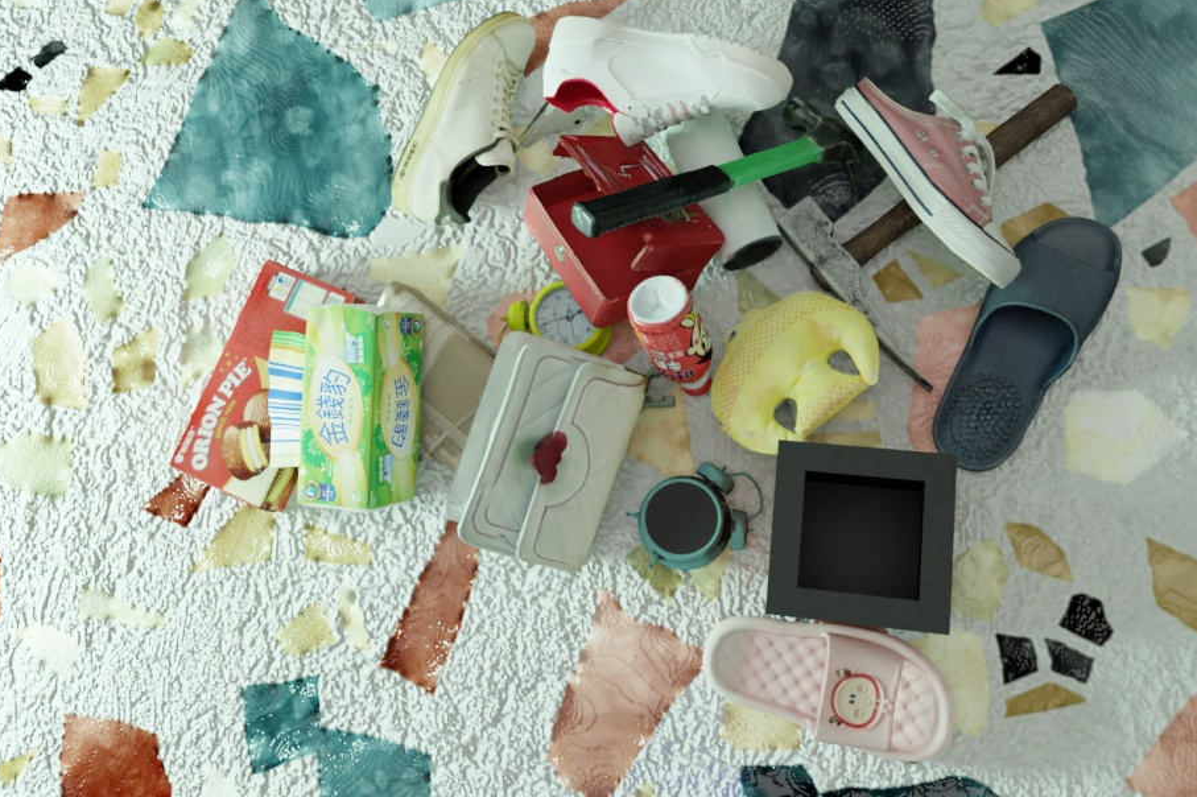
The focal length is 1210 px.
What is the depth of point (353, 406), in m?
1.11
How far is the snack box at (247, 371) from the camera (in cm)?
124.7
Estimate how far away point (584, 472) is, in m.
1.08
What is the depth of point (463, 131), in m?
1.20
